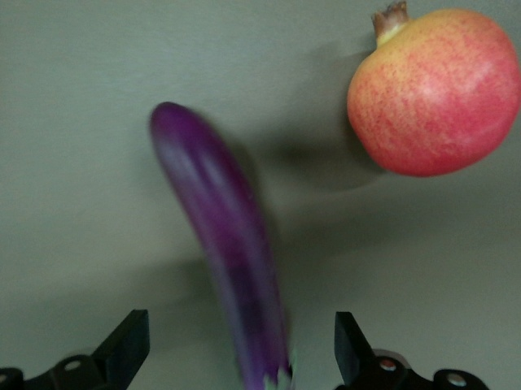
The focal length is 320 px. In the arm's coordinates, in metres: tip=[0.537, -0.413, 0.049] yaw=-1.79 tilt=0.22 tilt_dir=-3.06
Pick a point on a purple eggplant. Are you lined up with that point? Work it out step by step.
Purple eggplant: at (216, 195)
Where the gripper would land: (242, 290)
Offset right in the picture: about -0.012 m
Offset up in the picture: about 0.059 m
Picture right, in the arm's axes = (cos(yaw), sin(yaw)) = (cos(-1.79), sin(-1.79)) = (-0.217, -0.976)
Picture up, in the arm's axes = (-sin(yaw), cos(yaw)) = (0.976, -0.217)
Move = offset right * picture right + offset up * picture up = -0.012 * (-0.217, -0.976) + 0.059 * (0.976, -0.217) = (0.060, -0.001) m
Target = tip + move = (0.537, -0.413) + (0.060, -0.001) = (0.597, -0.414) m
Distance to move = sqrt(0.060^2 + (-0.001)^2) = 0.060 m
Lined up (within 0.02 m)? 0.060 >= 0.02, so no
